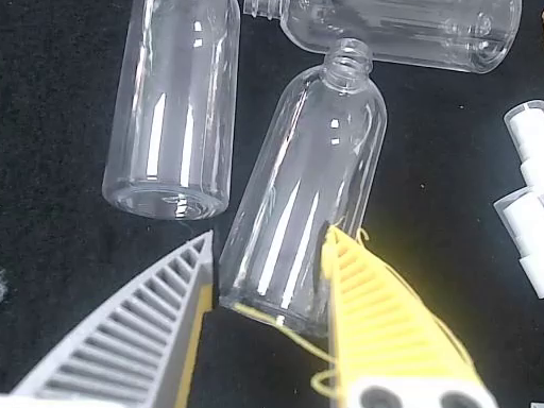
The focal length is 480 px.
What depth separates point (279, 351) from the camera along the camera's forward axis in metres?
0.175

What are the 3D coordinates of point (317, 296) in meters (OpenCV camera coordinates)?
(0.014, 0.029, 0.154)

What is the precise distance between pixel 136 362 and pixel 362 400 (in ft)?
0.130

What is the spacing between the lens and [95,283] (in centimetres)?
17.2

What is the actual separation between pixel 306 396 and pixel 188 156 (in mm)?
92

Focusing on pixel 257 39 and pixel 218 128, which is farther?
pixel 257 39

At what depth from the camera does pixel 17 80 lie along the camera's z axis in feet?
0.631

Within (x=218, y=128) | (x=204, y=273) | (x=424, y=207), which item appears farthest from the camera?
(x=424, y=207)

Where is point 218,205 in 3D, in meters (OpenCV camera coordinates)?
(-0.018, 0.001, 0.161)

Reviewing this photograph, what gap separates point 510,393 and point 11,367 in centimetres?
17.4

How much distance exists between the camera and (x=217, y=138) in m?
0.162

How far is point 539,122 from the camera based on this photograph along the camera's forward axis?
210 millimetres

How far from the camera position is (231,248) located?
16.7cm

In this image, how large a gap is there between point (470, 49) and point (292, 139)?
0.089 m

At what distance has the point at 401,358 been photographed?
0.295 feet

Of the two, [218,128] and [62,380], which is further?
[218,128]

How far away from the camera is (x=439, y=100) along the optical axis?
0.221 metres

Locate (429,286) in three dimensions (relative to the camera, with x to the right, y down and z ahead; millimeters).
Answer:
(62, 32, 191)

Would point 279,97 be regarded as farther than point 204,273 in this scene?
Yes

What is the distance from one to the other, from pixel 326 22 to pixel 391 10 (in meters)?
0.026

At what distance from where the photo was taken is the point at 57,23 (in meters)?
0.204

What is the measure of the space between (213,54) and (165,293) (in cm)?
9.7

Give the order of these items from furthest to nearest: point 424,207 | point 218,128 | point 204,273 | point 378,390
1. point 424,207
2. point 218,128
3. point 204,273
4. point 378,390
